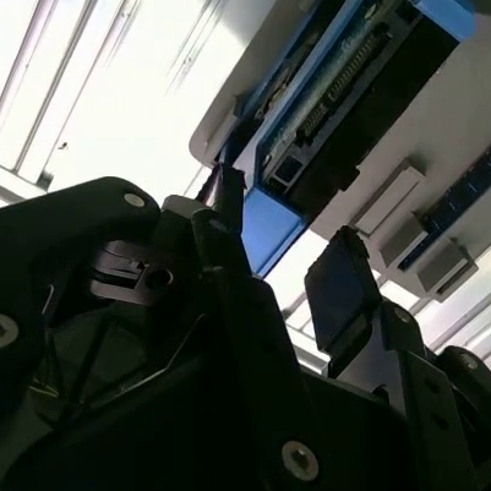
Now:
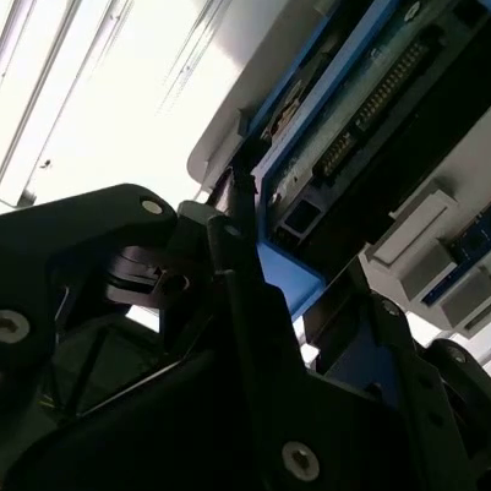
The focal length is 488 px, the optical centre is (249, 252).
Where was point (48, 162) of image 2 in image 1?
[65, 144]
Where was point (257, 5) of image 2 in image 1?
[250, 4]
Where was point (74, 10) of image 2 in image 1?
[90, 9]
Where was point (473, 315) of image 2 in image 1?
[444, 280]
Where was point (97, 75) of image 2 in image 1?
[110, 66]
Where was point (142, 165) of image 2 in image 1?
[149, 147]
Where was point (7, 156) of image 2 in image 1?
[29, 138]
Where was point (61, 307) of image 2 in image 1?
on the gripper
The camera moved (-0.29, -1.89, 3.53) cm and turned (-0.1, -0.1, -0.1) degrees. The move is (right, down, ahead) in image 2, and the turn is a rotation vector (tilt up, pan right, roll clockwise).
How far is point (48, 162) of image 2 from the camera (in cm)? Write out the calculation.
Same point in image 1: (65, 144)
Lens distortion: small
Without the rotation = (65, 144) rotated by (0.1, 0.1, 0.1) degrees = (66, 143)
Parallax in y = 143 - 162 = -19 px
Pixels from centre = 143 - 252 = -109 px
Depth = (focal length · move down - pixels from centre · move ahead) / parallax = (488 · (-1.89) - (-109) · 3.53) / (-19) = (-922.32 - (-384.77)) / (-19) = -537.55 / (-19) = 28.3 cm
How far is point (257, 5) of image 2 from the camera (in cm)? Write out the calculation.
Same point in image 1: (250, 4)
Lens distortion: small
Without the rotation = (250, 4) rotated by (0.1, 0.1, 0.1) degrees = (251, 3)
Parallax in x = 251 - 257 = -6 px, too small to triangulate
Depth by eye ≈ 23.4 cm
